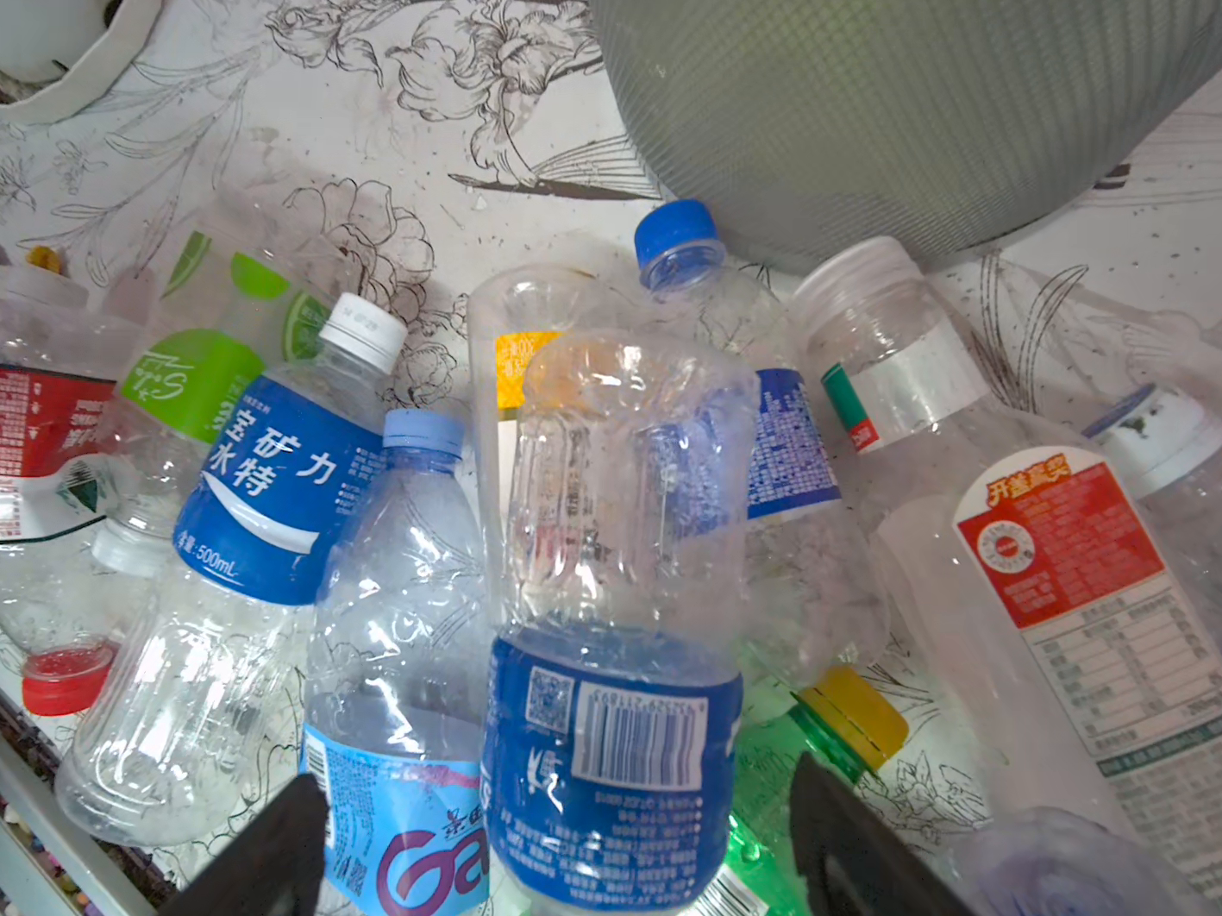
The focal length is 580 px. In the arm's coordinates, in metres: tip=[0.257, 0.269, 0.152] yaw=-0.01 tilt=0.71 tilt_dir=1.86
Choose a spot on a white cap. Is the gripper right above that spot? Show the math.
White cap: at (362, 328)
Going straight down, the gripper lands at: (597, 761)
Error right in the image ≈ -0.106 m
Error up in the image ≈ 0.133 m
Image right, in the arm's axes = (cos(yaw), sin(yaw)) = (cos(-0.01), sin(-0.01)) = (1.000, -0.010)
Image up, in the arm's axes = (-sin(yaw), cos(yaw)) = (0.010, 1.000)
Move = error right × image right + error up × image up = -0.106 × (1.000, -0.010) + 0.133 × (0.010, 1.000) = (-0.105, 0.134) m
New position = tip + move = (0.257, 0.269) + (-0.105, 0.134) = (0.152, 0.403) m
Length of the move = √((-0.105)² + 0.134²) = 0.170 m
Lined up (within 0.02 m)? 0.170 ≥ 0.02, so no
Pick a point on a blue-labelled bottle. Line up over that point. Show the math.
Blue-labelled bottle: at (219, 641)
Going straight down, the gripper lands at: (597, 761)
Error right in the image ≈ -0.170 m
Error up in the image ≈ 0.016 m
Image right, in the arm's axes = (cos(yaw), sin(yaw)) = (cos(-0.01), sin(-0.01)) = (1.000, -0.010)
Image up, in the arm's axes = (-sin(yaw), cos(yaw)) = (0.010, 1.000)
Move = error right × image right + error up × image up = -0.170 × (1.000, -0.010) + 0.016 × (0.010, 1.000) = (-0.170, 0.018) m
New position = tip + move = (0.257, 0.269) + (-0.170, 0.018) = (0.087, 0.287) m
Length of the move = √((-0.170)² + 0.018²) = 0.171 m
Lined up before moving (within 0.02 m)? 0.171 ≥ 0.02, so no
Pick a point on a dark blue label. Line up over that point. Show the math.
Dark blue label: at (293, 464)
Going straight down, the gripper lands at: (597, 761)
Error right in the image ≈ -0.122 m
Error up in the image ≈ 0.078 m
Image right, in the arm's axes = (cos(yaw), sin(yaw)) = (cos(-0.01), sin(-0.01)) = (1.000, -0.010)
Image up, in the arm's axes = (-sin(yaw), cos(yaw)) = (0.010, 1.000)
Move = error right × image right + error up × image up = -0.122 × (1.000, -0.010) + 0.078 × (0.010, 1.000) = (-0.121, 0.079) m
New position = tip + move = (0.257, 0.269) + (-0.121, 0.079) = (0.136, 0.348) m
Length of the move = √((-0.121)² + 0.079²) = 0.145 m
Lined up before moving (within 0.02 m)? 0.145 ≥ 0.02, so no
